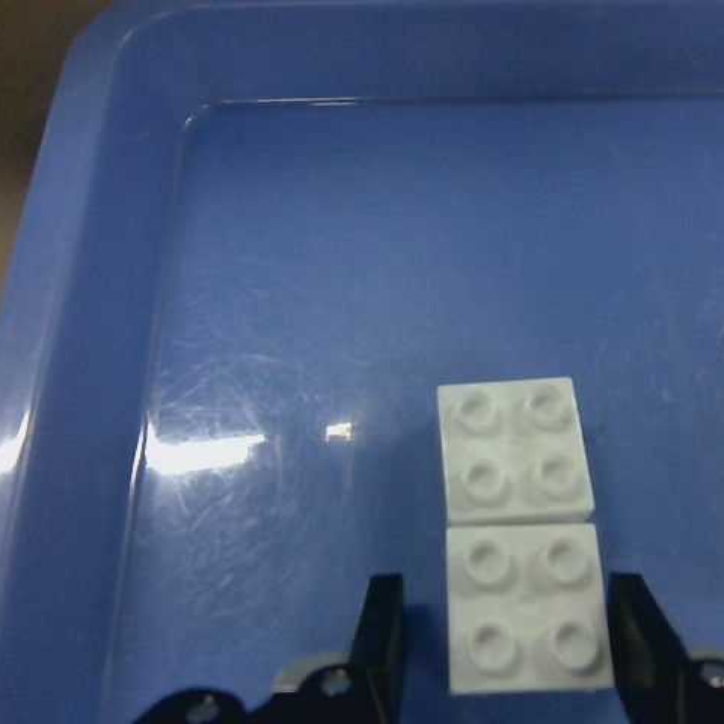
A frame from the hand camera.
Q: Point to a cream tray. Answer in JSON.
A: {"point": null}
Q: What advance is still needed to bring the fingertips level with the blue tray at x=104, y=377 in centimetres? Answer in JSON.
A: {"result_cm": 1.5}
